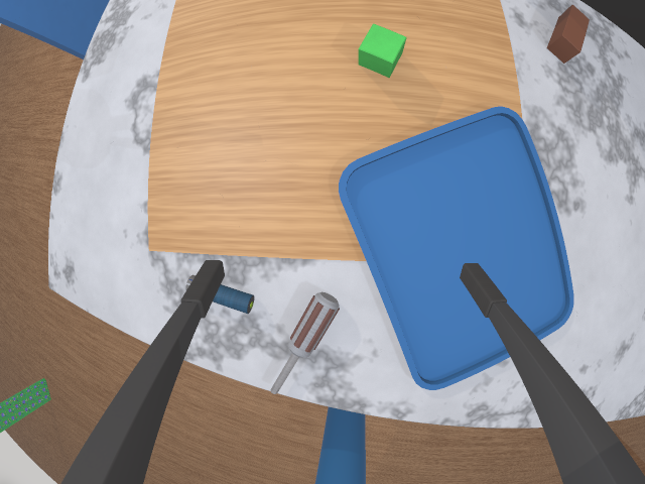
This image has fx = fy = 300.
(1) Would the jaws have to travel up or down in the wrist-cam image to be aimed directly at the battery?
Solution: Head down to aim at the battery.
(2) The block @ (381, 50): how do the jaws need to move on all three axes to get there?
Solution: 3.9 cm to the right, 10.3 cm up and 16.0 cm forward.
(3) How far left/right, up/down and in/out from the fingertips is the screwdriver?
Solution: It's 2.0 cm to the left, 12.1 cm down and 9.2 cm forward.
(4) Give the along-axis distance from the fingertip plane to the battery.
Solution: 11.4 cm forward.
